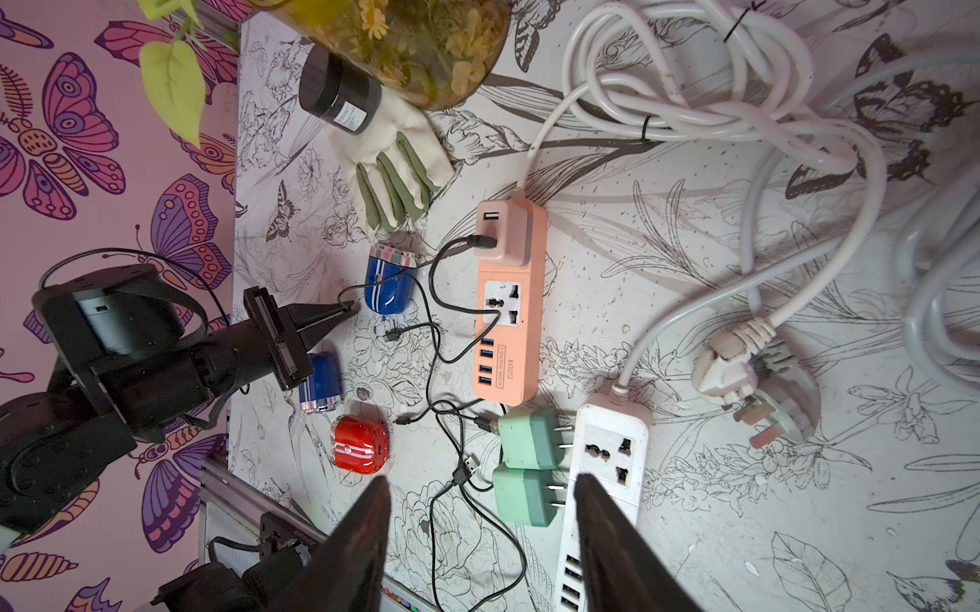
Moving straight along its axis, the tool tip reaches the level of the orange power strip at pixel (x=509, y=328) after 0.183m.
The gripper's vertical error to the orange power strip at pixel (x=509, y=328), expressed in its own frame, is 0.059m down.
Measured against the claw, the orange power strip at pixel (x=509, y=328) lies right.
